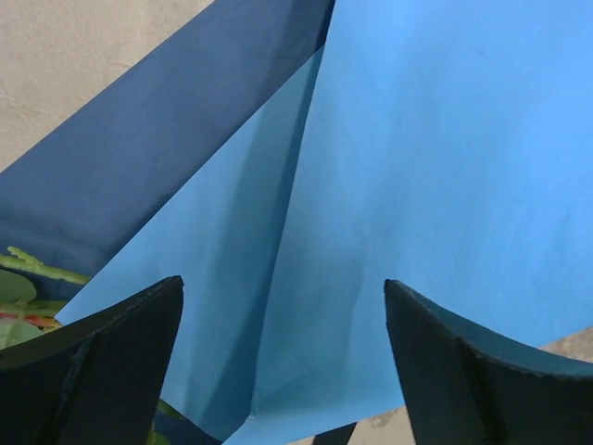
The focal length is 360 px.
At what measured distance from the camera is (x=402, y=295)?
4.87 inches

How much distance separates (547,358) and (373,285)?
5.05 inches

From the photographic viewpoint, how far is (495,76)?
19.1 cm

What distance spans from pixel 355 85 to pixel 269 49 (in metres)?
0.049

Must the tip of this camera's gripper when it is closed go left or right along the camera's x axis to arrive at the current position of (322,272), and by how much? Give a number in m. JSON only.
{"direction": "right", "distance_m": 0.019}

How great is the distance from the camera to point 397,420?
0.865 feet

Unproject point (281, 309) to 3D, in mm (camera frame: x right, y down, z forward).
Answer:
(-11, 44, 188)

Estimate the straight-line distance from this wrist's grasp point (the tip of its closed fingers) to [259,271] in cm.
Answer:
4.4

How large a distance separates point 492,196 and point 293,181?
0.380 ft

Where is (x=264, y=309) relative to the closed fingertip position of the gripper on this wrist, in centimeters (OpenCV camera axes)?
(-1.2, 2.0, 4.4)

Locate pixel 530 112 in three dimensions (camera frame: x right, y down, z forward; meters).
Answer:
(0.128, -0.063, 0.200)

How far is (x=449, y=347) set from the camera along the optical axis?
85 millimetres

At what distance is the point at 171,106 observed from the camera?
0.181 meters

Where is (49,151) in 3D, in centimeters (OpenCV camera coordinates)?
(-12.4, -3.6, 17.6)

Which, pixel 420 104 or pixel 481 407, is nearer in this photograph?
pixel 481 407

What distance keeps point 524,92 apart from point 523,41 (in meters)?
0.026

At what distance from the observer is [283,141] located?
0.627ft

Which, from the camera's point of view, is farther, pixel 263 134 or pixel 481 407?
pixel 263 134

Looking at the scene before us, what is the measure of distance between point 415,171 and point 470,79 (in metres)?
0.055

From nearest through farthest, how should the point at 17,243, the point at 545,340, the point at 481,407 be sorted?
1. the point at 481,407
2. the point at 17,243
3. the point at 545,340

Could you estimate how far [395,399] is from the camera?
0.686 ft

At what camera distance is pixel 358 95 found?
175 millimetres

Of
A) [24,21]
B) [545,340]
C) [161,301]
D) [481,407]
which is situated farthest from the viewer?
[545,340]

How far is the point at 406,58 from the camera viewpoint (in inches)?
6.99

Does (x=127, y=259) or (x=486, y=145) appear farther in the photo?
(x=486, y=145)

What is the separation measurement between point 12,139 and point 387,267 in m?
0.199

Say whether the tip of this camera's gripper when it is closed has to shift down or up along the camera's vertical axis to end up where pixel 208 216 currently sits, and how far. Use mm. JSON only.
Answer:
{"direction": "up", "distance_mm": 29}
